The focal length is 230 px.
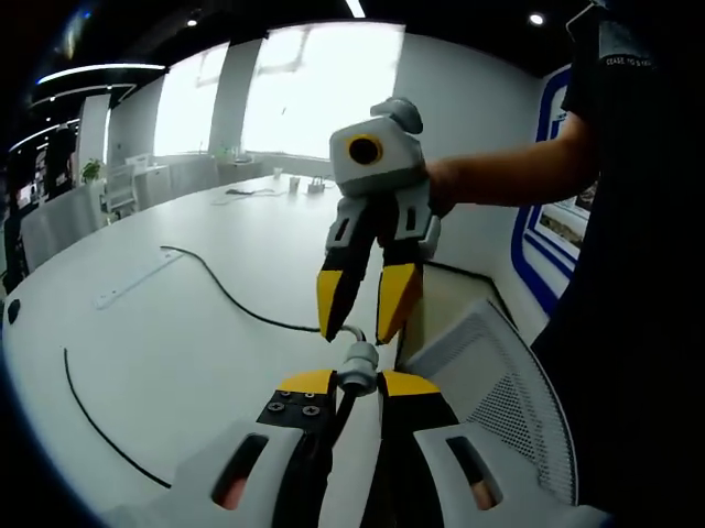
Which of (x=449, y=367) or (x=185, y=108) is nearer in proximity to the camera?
(x=449, y=367)

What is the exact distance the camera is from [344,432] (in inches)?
9.17

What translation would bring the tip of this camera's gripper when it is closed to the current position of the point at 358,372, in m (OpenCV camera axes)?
(-0.002, -0.003, -0.003)

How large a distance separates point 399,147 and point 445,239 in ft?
8.00

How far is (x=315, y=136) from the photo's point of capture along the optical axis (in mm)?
2394

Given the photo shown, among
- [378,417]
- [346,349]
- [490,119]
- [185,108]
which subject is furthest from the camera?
[185,108]

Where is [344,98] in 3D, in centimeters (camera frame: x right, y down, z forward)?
(-13.8, -188.9, 212.8)

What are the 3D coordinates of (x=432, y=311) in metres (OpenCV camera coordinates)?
(0.628, 0.376, 1.842)

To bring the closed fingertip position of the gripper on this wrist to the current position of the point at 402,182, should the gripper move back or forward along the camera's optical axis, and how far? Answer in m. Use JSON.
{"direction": "forward", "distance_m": 0.070}

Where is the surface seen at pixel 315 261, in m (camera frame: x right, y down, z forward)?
(-0.108, -0.014, 0.611)

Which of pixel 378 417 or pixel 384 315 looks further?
pixel 378 417

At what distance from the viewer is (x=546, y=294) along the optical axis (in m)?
1.32

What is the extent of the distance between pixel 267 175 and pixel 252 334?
9.110ft

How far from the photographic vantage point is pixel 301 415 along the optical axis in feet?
0.23

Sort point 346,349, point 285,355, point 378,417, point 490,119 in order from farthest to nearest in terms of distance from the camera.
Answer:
point 490,119 → point 346,349 → point 285,355 → point 378,417

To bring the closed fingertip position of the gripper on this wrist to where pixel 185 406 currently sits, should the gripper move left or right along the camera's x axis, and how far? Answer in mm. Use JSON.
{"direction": "left", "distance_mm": 225}

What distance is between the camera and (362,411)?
0.27m

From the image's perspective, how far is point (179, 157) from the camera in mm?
2750

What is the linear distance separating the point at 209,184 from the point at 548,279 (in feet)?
9.59

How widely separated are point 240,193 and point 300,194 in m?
0.36

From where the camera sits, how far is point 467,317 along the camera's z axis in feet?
0.89

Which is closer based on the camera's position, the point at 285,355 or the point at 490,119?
the point at 285,355

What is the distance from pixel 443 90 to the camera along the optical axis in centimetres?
177.8

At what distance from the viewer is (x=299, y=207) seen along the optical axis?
1.06m

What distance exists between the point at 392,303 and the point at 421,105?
8.306ft

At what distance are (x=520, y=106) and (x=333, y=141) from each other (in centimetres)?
275.9

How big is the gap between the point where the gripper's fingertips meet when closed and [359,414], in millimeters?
197
